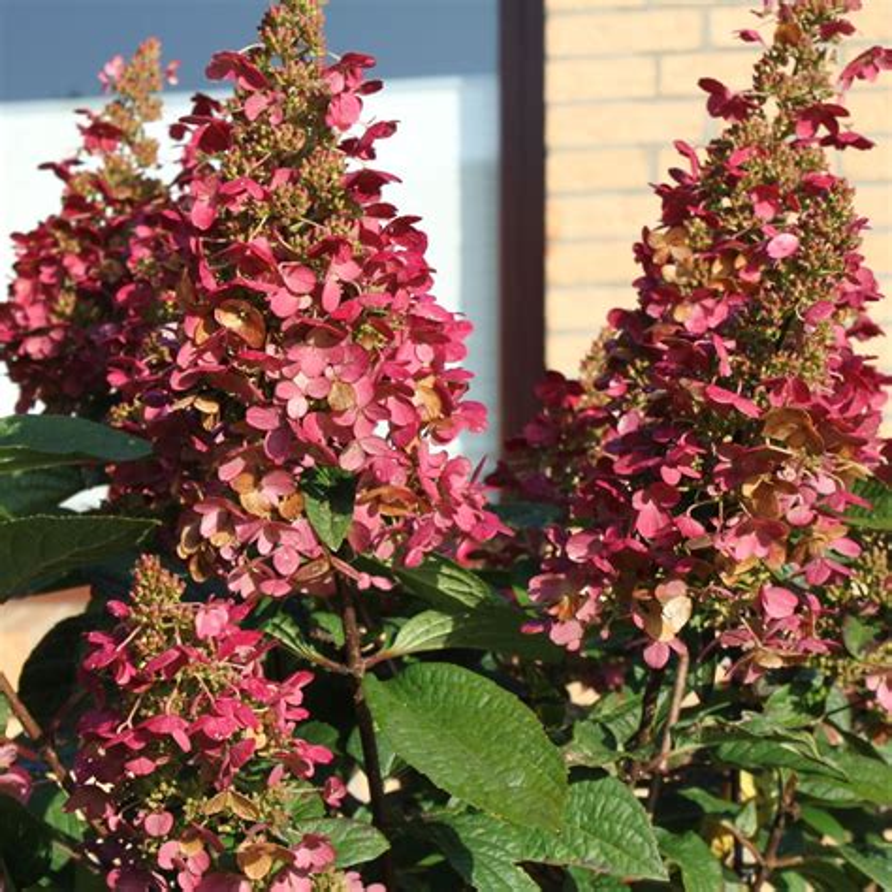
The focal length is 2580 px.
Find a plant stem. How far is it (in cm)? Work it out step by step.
Pixel: (669, 729)
Endpoints: (650, 812), (687, 652)
Apparent span = √((687 − 650)² + (812 − 652)²) = 164 px
Real span ≈ 9.4 cm
Depth = focal length × real span / apparent span = 2580 × 9.4 / 164 = 147.9 cm
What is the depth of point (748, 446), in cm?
138.1
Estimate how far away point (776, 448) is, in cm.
134.7
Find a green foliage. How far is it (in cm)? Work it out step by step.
Pixel: (471, 742)
Endpoints: (369, 676), (563, 806)
Apparent span = √((563 − 369)² + (806 − 676)²) = 234 px
Real span ≈ 12.2 cm
Depth = focal length × real span / apparent span = 2580 × 12.2 / 234 = 134.5 cm
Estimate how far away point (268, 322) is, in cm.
132.7
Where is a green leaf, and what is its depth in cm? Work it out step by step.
Pixel: (580, 834)
Endpoints: (435, 819), (655, 836)
Apparent span = √((655 − 435)² + (836 − 819)²) = 221 px
Real span ≈ 12.1 cm
Depth = focal length × real span / apparent span = 2580 × 12.1 / 221 = 141.3 cm
